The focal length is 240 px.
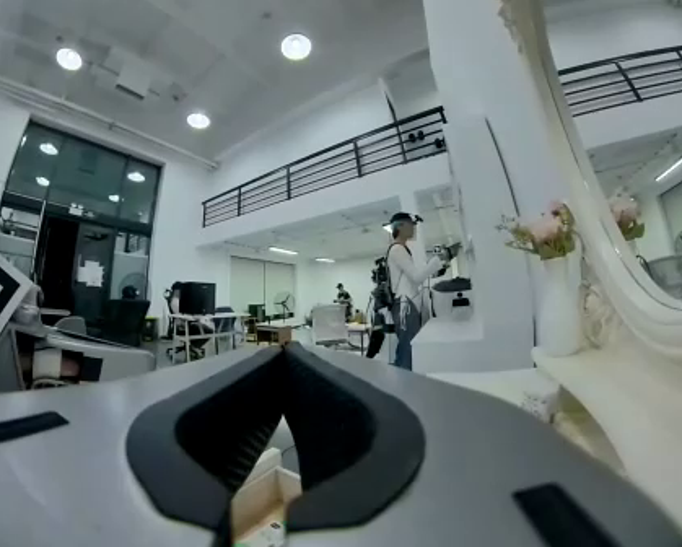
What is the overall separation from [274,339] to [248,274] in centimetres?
248.9

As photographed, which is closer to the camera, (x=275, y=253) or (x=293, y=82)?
(x=293, y=82)

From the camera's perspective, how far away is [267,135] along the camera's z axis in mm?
4783

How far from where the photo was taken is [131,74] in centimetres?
237.2

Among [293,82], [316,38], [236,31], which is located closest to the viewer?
[236,31]

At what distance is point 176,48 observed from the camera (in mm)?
2457

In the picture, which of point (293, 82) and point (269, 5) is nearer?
point (269, 5)

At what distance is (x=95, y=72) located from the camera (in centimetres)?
205.8

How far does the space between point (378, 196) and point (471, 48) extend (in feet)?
8.76

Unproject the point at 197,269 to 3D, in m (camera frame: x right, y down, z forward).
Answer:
(-3.297, 0.004, 5.117)

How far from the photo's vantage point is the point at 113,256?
3.64 m

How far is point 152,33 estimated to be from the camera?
2.03m

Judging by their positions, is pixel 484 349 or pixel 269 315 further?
pixel 269 315

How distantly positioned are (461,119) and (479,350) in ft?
3.91

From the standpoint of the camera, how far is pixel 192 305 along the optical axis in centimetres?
301.2

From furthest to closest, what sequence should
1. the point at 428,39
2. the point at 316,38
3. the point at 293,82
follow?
the point at 293,82
the point at 316,38
the point at 428,39

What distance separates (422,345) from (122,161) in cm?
629.2

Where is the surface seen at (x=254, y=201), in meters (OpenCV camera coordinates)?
(-1.772, -1.487, 4.718)

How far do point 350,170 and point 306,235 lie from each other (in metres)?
1.77

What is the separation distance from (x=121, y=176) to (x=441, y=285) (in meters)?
6.18

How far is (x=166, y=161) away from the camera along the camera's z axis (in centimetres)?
438.8

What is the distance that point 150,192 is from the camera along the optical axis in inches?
168.40

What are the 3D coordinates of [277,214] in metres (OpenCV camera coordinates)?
(-1.160, -1.089, 4.343)
